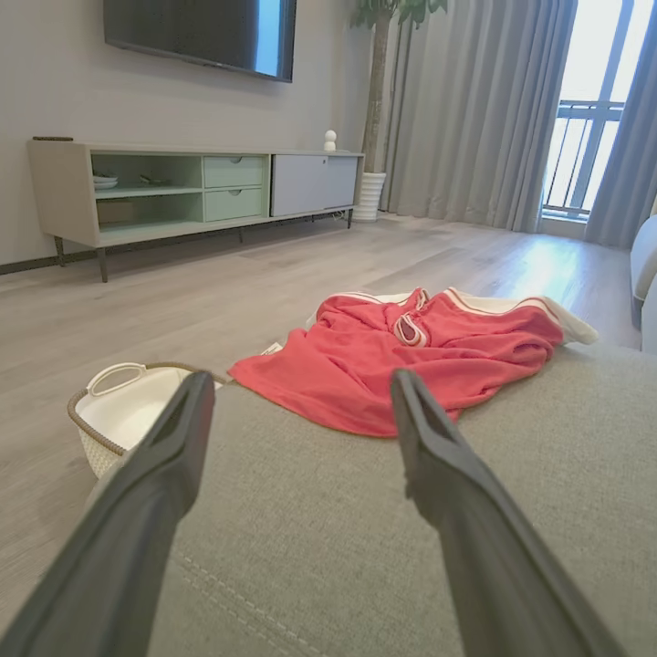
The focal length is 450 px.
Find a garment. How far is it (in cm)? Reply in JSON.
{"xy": [475, 343], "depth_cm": 38.6}
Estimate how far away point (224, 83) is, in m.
2.35
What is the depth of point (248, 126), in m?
2.59
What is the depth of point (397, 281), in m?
2.02
